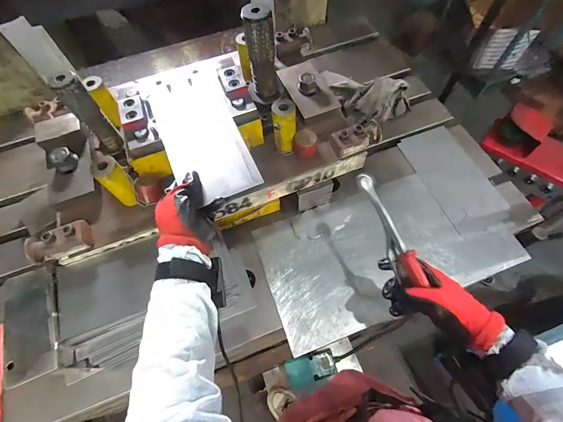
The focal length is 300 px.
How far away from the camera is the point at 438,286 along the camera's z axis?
398 millimetres

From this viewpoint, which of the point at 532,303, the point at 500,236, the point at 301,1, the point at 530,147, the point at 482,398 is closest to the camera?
the point at 482,398

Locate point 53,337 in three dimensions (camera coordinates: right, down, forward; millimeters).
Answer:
(-342, 189, 450)

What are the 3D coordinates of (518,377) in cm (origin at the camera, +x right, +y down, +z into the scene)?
(27.0, 19.0, 34.2)

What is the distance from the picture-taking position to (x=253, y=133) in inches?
22.18

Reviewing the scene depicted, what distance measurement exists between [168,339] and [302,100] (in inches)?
19.20

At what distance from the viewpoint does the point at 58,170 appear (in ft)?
1.799

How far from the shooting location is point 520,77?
86.85 inches

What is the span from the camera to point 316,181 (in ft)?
1.911

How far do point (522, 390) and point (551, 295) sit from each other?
5.472 ft

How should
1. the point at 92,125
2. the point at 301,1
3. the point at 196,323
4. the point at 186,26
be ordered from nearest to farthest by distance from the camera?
the point at 196,323
the point at 92,125
the point at 301,1
the point at 186,26

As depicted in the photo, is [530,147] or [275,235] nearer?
[275,235]

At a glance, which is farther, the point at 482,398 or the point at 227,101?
the point at 227,101

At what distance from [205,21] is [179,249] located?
6.107ft

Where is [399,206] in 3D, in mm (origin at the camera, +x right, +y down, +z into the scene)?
(251, -10, 636)

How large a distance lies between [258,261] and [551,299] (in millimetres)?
1771

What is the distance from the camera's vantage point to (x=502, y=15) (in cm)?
178.6

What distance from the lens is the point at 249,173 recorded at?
0.453 meters

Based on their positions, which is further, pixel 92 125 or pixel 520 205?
pixel 520 205

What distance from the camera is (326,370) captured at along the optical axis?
1.160 metres

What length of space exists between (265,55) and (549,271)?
5.717ft

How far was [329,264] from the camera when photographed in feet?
1.959

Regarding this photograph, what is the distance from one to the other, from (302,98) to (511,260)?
51.9cm
